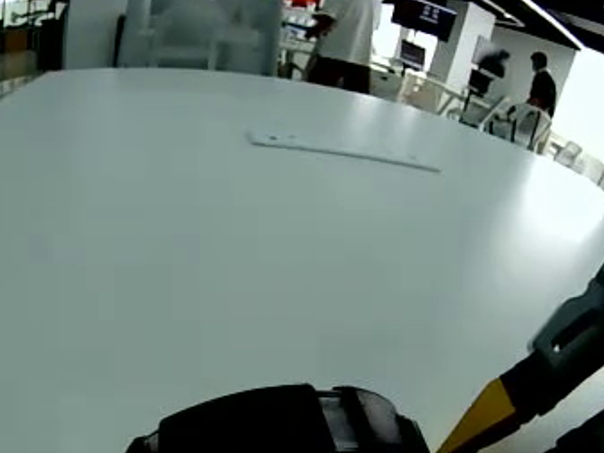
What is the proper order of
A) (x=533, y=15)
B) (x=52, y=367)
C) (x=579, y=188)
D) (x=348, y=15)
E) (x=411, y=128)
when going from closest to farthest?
(x=52, y=367) < (x=411, y=128) < (x=579, y=188) < (x=348, y=15) < (x=533, y=15)

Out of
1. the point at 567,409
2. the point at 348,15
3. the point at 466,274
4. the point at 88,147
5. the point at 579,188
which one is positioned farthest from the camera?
the point at 348,15

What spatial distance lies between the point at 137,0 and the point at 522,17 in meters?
5.89

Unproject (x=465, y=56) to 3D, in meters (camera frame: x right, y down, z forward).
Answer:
(2.382, -2.609, 4.898)

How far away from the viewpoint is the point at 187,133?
427 mm

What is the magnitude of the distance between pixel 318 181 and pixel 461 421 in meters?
0.28

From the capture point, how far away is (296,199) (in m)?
0.34

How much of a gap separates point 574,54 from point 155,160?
244.90 inches

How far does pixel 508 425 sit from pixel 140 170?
0.34 m

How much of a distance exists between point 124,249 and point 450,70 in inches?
224.76

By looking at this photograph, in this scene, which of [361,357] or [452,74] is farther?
[452,74]

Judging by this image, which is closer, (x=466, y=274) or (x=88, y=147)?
(x=466, y=274)

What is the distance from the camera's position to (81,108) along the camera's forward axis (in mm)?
461

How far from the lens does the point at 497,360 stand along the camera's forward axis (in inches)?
8.51

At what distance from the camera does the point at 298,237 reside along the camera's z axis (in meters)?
0.28

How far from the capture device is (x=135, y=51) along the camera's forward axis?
0.92 meters

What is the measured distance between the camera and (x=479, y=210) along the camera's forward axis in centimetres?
44.1

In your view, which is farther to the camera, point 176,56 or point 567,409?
point 176,56

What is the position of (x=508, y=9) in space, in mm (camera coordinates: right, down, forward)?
(3076, -3439, 4496)

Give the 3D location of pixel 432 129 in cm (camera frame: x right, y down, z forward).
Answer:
(29.0, -22.4, 80.1)

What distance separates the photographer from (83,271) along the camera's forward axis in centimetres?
20.2

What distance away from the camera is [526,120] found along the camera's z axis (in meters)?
2.74

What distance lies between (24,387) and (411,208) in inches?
14.30
